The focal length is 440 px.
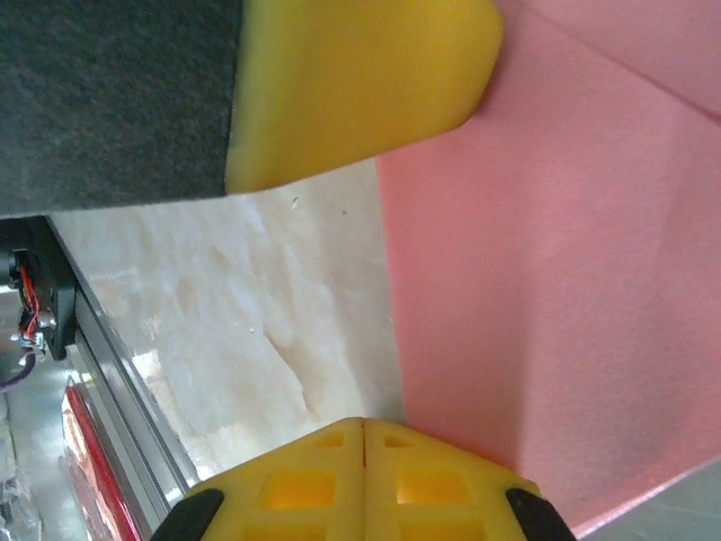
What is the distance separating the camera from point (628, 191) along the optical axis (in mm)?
56

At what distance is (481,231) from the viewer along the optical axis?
0.072 m

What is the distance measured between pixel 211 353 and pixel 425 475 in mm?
96

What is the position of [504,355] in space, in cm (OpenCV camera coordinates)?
(2.3, 1.3, 7.2)

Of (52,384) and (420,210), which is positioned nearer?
(420,210)

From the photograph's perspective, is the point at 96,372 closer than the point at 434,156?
No

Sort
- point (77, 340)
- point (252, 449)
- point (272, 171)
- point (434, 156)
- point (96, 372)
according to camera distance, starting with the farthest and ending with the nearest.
point (77, 340), point (96, 372), point (252, 449), point (434, 156), point (272, 171)

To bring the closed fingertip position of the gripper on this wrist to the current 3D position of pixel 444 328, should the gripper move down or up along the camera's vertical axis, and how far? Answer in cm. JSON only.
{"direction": "up", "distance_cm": 2.6}

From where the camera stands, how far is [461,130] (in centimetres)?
7.2

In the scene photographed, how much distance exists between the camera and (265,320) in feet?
0.394

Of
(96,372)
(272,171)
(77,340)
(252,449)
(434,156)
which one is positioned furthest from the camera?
(77,340)

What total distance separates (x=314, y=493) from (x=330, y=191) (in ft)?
0.191

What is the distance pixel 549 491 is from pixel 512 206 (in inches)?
1.79

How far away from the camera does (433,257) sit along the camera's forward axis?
7.9 centimetres

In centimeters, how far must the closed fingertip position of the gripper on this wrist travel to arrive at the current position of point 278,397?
3.6

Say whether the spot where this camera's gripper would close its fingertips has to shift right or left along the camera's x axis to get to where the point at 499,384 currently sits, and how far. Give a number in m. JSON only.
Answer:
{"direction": "right", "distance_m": 0.022}

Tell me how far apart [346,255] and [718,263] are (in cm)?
6.2

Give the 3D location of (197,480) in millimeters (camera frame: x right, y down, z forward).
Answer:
(-63, 79, 169)

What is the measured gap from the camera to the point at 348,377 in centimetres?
9.9

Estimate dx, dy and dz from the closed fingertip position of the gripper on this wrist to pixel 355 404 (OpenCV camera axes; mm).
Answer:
(-2, -7, 6)

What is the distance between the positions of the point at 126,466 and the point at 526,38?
25.3cm

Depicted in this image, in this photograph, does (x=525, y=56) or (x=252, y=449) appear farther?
(x=252, y=449)

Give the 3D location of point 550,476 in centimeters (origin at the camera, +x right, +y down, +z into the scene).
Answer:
(3.0, 3.2, 6.9)

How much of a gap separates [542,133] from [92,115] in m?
0.056

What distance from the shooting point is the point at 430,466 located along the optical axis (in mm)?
71

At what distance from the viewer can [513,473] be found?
0.068 m

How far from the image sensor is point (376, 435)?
0.081 m
